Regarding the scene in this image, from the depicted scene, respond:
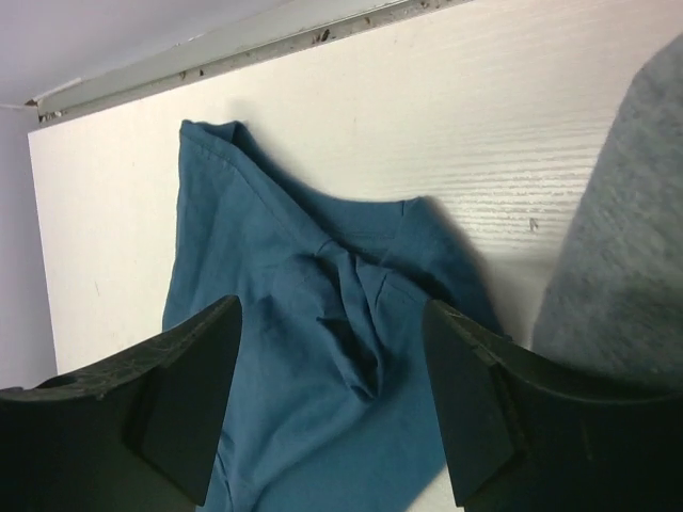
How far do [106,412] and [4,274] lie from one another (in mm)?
704

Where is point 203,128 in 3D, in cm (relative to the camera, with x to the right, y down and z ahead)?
(-9.1, -8.5, 27.5)

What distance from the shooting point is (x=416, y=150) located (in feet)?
0.631

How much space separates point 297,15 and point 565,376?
9.06 inches

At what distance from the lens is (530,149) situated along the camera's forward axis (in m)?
0.161

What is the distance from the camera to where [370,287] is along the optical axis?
20.7 cm

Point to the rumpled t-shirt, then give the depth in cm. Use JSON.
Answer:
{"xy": [320, 352], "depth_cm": 23.4}

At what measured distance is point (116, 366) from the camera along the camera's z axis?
0.082 metres

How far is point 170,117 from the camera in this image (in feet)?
1.048

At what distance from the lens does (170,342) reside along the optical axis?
9.6 centimetres

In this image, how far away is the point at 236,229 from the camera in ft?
0.885

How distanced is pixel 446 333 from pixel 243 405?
199 millimetres

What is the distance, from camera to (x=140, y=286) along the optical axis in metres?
0.385

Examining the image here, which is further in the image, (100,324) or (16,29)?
(100,324)

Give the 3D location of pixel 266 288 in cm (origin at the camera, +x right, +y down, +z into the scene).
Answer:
(-4.7, 2.1, 26.4)

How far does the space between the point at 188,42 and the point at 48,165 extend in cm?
34.0

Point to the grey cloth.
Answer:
[630,235]

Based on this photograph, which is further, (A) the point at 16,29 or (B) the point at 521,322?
(A) the point at 16,29

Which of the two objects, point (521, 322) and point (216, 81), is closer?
point (521, 322)
